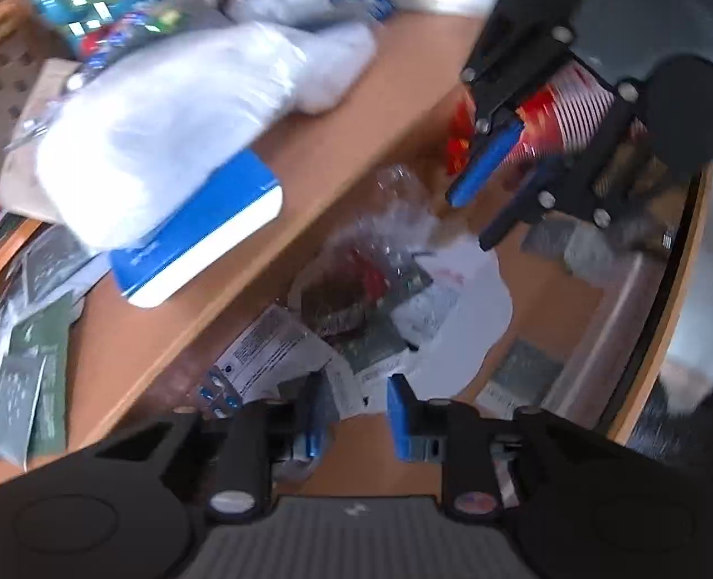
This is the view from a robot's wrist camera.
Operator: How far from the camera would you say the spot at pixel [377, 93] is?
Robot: Estimated at 20.3 cm.
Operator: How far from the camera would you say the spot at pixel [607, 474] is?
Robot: Estimated at 6.1 cm.
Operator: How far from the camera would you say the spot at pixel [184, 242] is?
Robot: Estimated at 13.1 cm.
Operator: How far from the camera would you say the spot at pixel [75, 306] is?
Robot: Estimated at 16.0 cm.
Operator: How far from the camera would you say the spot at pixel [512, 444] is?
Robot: Estimated at 8.6 cm.
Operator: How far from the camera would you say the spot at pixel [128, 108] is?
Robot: Estimated at 10.5 cm.
